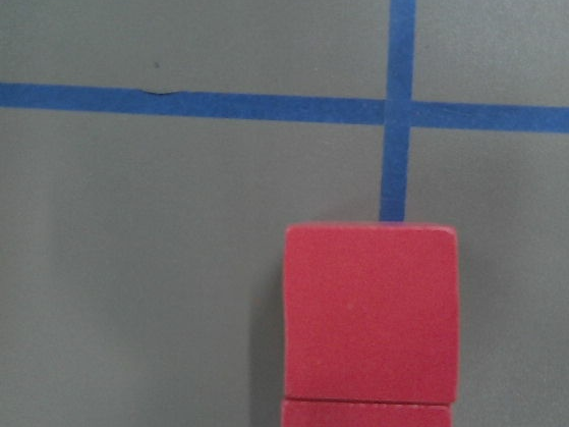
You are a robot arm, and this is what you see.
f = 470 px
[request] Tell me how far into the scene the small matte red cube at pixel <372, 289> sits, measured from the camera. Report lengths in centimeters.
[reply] 13.6
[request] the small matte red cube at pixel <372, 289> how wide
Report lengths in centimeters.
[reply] 5.0
